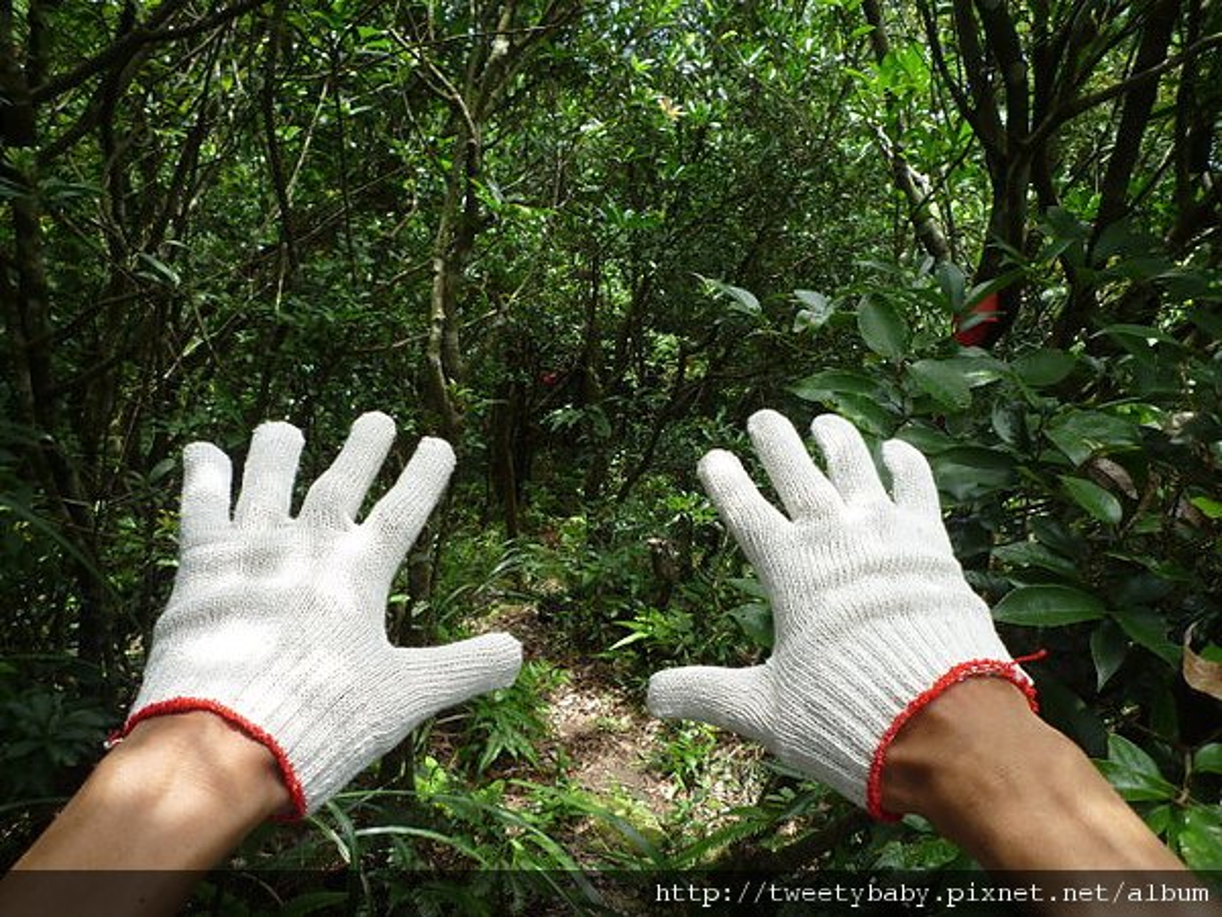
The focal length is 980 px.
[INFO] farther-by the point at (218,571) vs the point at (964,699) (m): 0.071
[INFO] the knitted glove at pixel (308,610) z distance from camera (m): 0.476
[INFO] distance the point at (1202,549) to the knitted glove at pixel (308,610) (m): 0.423
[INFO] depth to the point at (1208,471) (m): 0.459
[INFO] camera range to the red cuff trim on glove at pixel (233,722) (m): 0.425
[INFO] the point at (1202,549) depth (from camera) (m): 0.457
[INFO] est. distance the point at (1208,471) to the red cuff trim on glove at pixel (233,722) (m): 0.456
